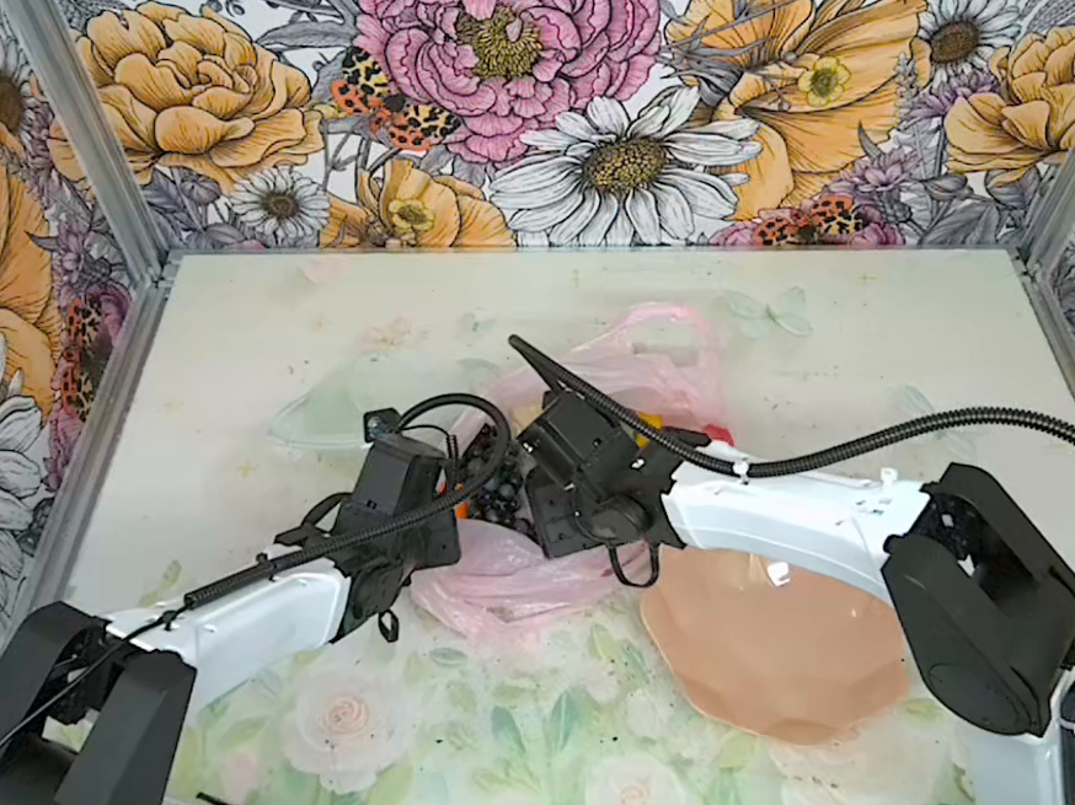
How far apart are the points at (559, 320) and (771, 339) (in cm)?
26.7
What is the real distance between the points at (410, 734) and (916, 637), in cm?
50.5
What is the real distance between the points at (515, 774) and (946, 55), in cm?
88.0
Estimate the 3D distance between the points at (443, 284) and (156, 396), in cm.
37.0
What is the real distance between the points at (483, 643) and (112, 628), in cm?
44.7
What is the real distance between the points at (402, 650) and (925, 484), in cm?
54.7
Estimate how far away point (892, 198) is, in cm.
122.7
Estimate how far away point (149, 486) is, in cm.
102.2
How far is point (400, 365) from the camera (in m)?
1.13
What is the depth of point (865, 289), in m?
1.22
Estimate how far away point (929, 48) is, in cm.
105.4
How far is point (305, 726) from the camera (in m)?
0.85
